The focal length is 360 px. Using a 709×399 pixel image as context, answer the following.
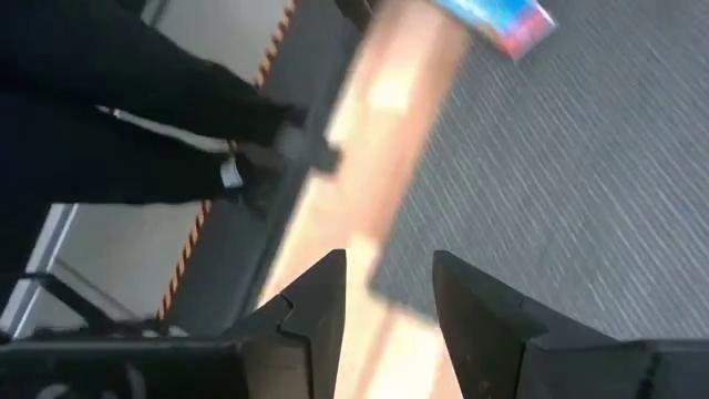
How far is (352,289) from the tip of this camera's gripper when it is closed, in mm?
163

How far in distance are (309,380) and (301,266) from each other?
0.737ft

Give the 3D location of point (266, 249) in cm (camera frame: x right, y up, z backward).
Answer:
(-7.3, -3.9, -29.4)

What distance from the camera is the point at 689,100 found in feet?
0.721

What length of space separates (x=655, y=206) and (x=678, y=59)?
9.6cm

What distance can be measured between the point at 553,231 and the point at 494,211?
3.8 centimetres

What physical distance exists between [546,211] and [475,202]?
0.146ft

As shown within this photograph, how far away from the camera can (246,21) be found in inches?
58.34

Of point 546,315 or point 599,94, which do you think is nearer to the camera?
point 546,315

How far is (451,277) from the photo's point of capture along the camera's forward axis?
0.088 m

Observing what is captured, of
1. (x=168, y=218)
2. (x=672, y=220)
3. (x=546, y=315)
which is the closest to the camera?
(x=546, y=315)

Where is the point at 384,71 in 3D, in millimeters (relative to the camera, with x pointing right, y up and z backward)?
(23, 105, -289)

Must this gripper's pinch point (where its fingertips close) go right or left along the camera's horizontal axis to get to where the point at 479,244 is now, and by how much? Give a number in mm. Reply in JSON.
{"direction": "right", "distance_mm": 73}

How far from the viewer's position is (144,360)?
1.39 inches

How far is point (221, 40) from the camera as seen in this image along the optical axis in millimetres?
1510

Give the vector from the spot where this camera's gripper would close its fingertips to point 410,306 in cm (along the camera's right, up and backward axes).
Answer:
(2.7, -5.4, -14.1)

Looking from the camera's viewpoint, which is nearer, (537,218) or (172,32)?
(537,218)

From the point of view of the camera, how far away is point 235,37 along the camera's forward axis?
4.875 ft

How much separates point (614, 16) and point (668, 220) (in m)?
0.141

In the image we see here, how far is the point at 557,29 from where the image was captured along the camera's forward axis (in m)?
0.252

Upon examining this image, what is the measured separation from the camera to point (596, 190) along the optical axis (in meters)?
0.227

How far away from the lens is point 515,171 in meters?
0.244

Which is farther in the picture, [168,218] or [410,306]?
[168,218]

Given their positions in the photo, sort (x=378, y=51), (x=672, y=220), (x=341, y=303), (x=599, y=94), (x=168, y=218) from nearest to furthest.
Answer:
(x=341, y=303)
(x=672, y=220)
(x=599, y=94)
(x=378, y=51)
(x=168, y=218)

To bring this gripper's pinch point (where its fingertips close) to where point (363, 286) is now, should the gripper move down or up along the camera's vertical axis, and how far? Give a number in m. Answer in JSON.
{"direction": "down", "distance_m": 0.043}

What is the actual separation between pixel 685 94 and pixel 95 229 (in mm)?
1898

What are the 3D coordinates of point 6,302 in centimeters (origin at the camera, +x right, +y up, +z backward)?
(-151.3, -43.3, -154.4)
